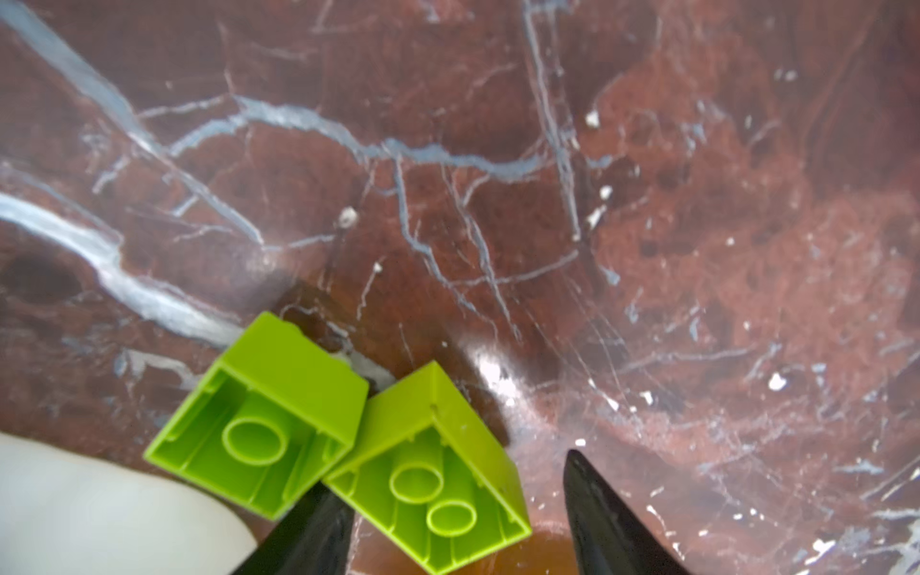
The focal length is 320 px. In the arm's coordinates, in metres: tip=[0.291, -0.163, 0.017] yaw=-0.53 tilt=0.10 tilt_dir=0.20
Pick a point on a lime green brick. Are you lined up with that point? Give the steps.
Lime green brick: at (428, 463)
Going straight down, the gripper lands at: (455, 472)
Offset right in the picture ≈ -0.007 m
Offset up in the picture ≈ 0.018 m
Picture right, in the arm's axes = (cos(yaw), sin(yaw)) = (cos(-0.53), sin(-0.53)) = (0.863, -0.506)
Picture up, in the arm's axes = (-sin(yaw), cos(yaw)) = (0.506, 0.863)
Move = offset right · picture right + offset up · picture up = -0.007 · (0.863, -0.506) + 0.018 · (0.506, 0.863) = (0.003, 0.019) m
Target = tip + move = (0.291, -0.163) + (0.003, 0.019) = (0.294, -0.144) m
Length of the move = √(0.003² + 0.019²) = 0.019 m
Lined up (within 0.02 m)? 0.019 < 0.02, so yes
